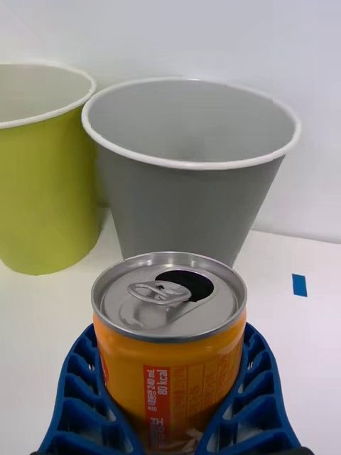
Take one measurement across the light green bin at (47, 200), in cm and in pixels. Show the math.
Physical size ~ 27.9 cm
Opposite edges: (49, 64), (49, 272)
Apparent size = 272 - 64 = 208 px
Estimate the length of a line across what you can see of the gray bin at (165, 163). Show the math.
Physical size ~ 15.4 cm
Opposite edges: (99, 163), (274, 176)
Apparent size = sqrt((274 - 99)**2 + (176 - 163)**2) = 175 px
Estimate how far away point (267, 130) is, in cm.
30.3
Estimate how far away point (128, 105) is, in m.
0.326
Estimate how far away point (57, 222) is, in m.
0.344
